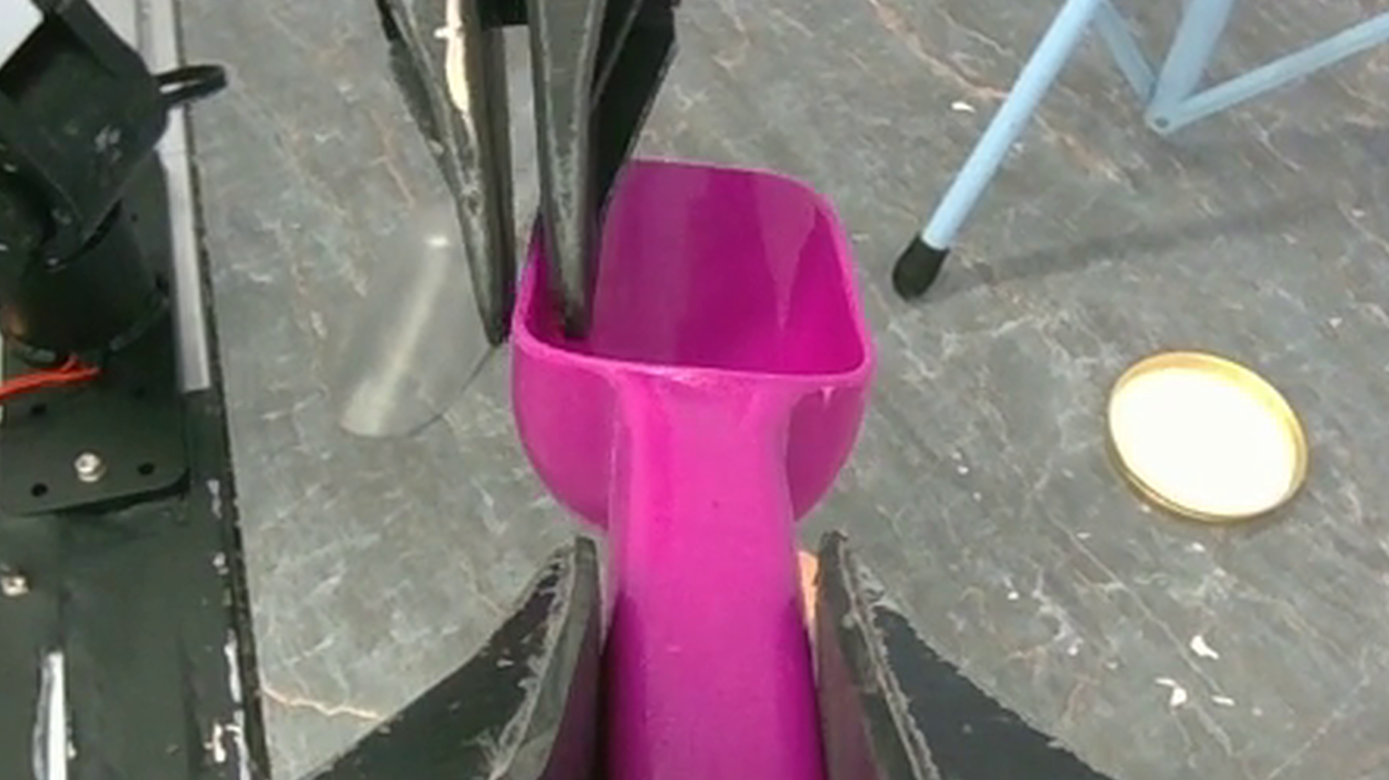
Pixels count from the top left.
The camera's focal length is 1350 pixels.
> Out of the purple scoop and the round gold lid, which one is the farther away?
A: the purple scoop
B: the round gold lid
B
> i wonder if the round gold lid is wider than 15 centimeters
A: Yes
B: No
B
